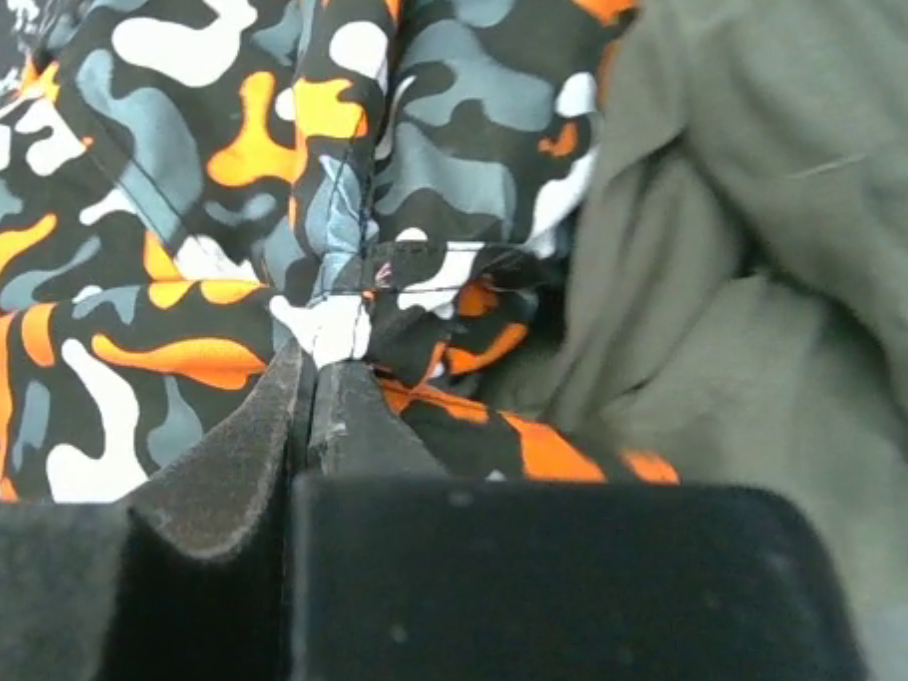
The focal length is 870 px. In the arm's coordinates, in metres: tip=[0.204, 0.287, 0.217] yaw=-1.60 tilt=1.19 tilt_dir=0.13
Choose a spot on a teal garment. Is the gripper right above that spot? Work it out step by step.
Teal garment: pixel (889, 302)
Going straight down, the gripper lands at: (447, 408)
Offset right in the image ~ 0.111 m
Offset up in the image ~ 0.027 m
Image right, in the arm's axes = (cos(yaw), sin(yaw)) = (cos(-1.60), sin(-1.60)) = (-0.029, -1.000)
Image up, in the arm's axes = (-sin(yaw), cos(yaw)) = (1.000, -0.029)
Move = offset right * image right + offset up * image up = 0.111 * (-0.029, -1.000) + 0.027 * (1.000, -0.029) = (0.024, -0.112) m
New position = tip + move = (0.204, 0.287) + (0.024, -0.112) = (0.228, 0.175) m
Length of the move = sqrt(0.024**2 + (-0.112)**2) = 0.115 m
Lined up (within 0.02 m)? 0.115 >= 0.02, so no
